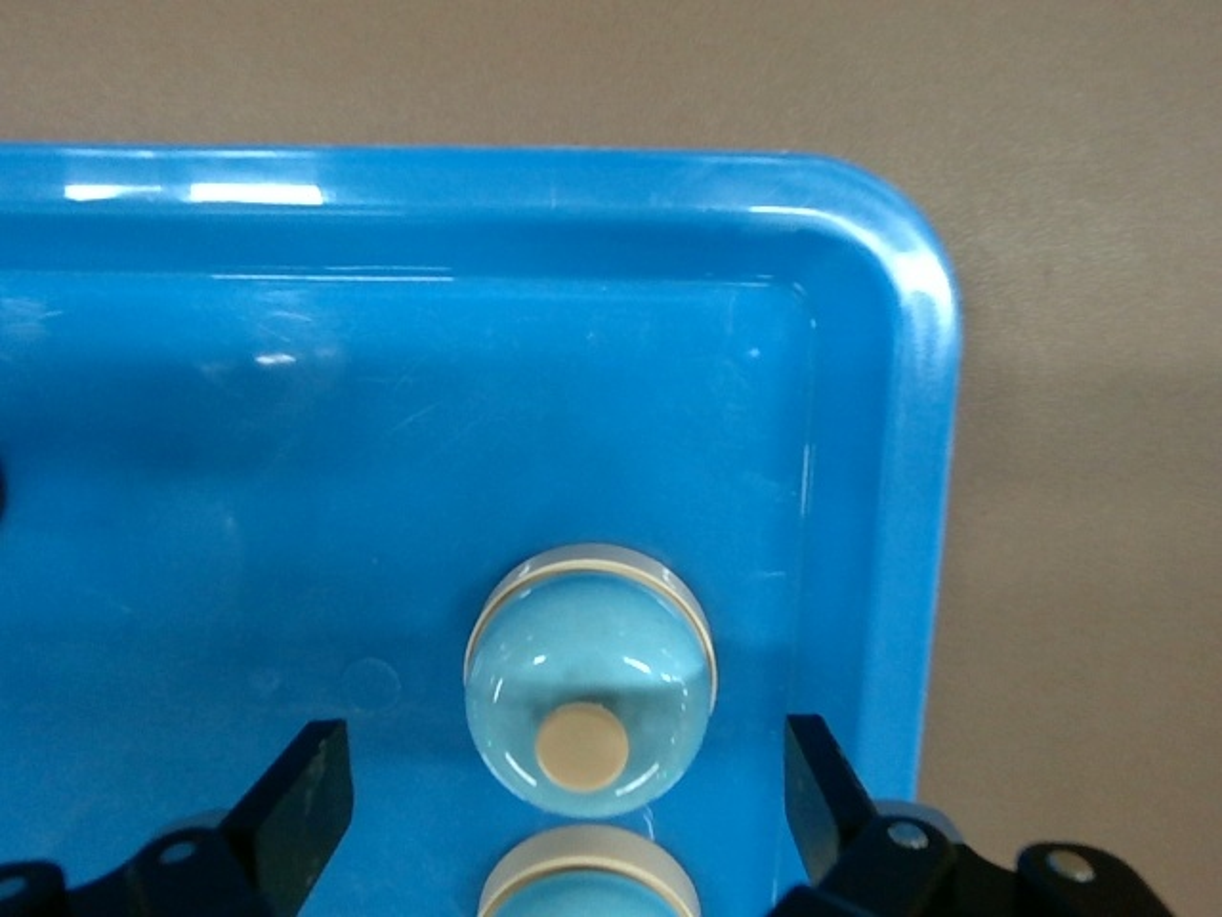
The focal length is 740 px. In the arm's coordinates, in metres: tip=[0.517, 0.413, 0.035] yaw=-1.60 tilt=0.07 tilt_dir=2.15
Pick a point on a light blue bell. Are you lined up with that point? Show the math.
Light blue bell: at (594, 673)
Going straight down, the gripper lands at: (566, 730)
Gap right in the picture ≈ 0.007 m
Gap up in the picture ≈ 0.014 m
Picture right, in the arm's axes = (cos(yaw), sin(yaw)) = (cos(-1.60), sin(-1.60)) = (-0.029, -1.000)
Picture up, in the arm's axes = (-sin(yaw), cos(yaw)) = (1.000, -0.029)
Move = gap right * picture right + gap up * picture up = 0.007 * (-0.029, -1.000) + 0.014 * (1.000, -0.029) = (0.014, -0.007) m
Goal = tip + move = (0.517, 0.413) + (0.014, -0.007) = (0.531, 0.406) m
Length of the move = sqrt(0.014^2 + (-0.007)^2) = 0.016 m
Lined up (within 0.02 m)? 0.016 < 0.02, so yes
